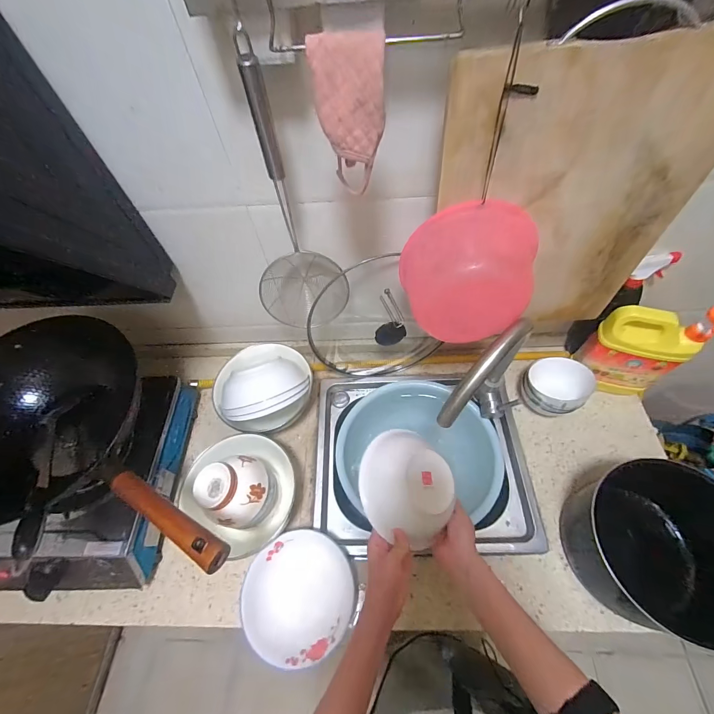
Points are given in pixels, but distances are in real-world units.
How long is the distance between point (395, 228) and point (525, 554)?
60.1 cm

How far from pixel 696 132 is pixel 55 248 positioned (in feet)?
2.529

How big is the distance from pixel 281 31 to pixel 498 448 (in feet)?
2.360

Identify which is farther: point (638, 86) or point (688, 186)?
point (688, 186)

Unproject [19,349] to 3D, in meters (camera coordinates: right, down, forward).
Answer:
(-0.639, -0.015, 0.638)

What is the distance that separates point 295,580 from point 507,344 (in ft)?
1.702

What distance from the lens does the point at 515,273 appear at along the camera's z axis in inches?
16.77

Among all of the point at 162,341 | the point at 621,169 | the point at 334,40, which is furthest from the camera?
the point at 162,341

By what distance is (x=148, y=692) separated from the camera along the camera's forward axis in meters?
1.150

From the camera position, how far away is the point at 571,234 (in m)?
0.460

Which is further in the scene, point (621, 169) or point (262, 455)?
point (262, 455)

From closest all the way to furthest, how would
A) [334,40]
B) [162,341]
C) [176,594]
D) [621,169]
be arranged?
[334,40] < [621,169] < [176,594] < [162,341]

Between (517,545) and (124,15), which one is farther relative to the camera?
(517,545)

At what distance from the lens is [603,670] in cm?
109.8

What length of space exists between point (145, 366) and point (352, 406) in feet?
1.622

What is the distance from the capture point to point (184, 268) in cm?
62.7

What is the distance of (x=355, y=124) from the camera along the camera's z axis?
30.6cm

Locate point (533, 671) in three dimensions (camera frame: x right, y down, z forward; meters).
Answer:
(0.182, 0.324, 0.347)

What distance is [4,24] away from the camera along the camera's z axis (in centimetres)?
33.4

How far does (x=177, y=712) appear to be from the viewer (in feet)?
3.693

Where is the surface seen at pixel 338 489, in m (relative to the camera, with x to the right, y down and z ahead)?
(-0.038, 0.271, 0.687)

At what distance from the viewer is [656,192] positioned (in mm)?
408

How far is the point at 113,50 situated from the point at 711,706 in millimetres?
2039
